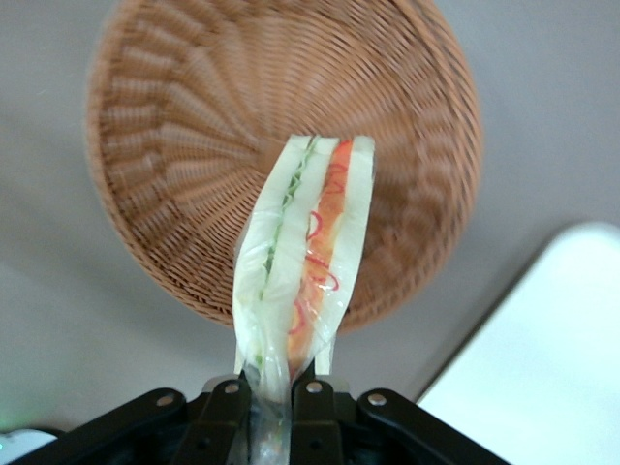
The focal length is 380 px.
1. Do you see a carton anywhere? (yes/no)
No.
2. What's the depth of the point at (279, 70) in this frame, in centimeters?
29.0 cm.
3. Depth of the round reddish-brown woven wicker basket at (175, 127) from the viewer, in centimeters?
31.9 cm.
4. camera to the point at (57, 166) distance pls
Measure in centimeters.
36.4 cm.
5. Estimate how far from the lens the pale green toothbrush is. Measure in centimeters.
No pale green toothbrush visible.
